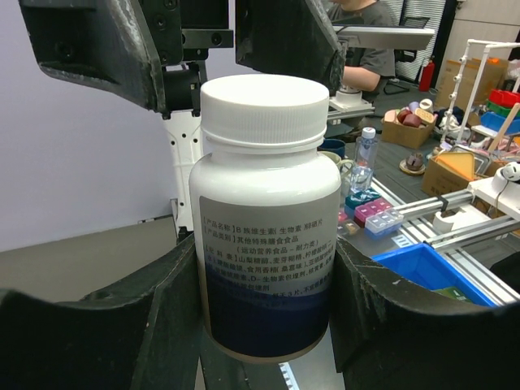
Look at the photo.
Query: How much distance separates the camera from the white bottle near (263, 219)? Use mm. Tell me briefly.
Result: Measured from the camera, the white bottle near (263, 219) is 87 millimetres away.
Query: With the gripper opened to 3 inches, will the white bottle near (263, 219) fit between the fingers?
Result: Yep.
